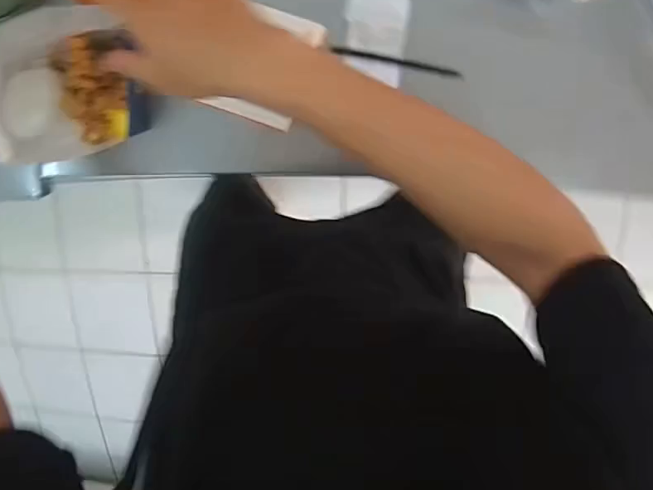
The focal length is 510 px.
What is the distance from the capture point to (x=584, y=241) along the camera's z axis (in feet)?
1.03

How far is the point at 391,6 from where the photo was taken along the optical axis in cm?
47.3

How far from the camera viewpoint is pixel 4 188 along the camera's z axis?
59.46 inches

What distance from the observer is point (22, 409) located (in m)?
1.65

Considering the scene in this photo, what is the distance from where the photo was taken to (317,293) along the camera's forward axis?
1.734 feet

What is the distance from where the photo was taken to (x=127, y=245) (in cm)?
149.6
